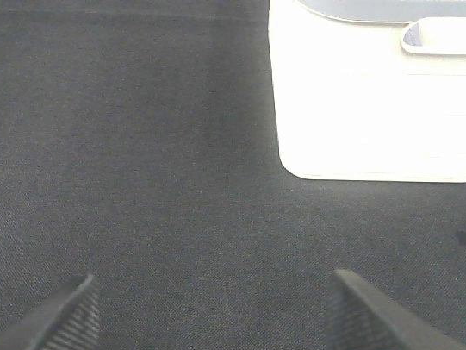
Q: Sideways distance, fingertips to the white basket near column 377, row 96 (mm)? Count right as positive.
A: 148
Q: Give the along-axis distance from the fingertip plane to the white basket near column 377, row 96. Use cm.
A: 27
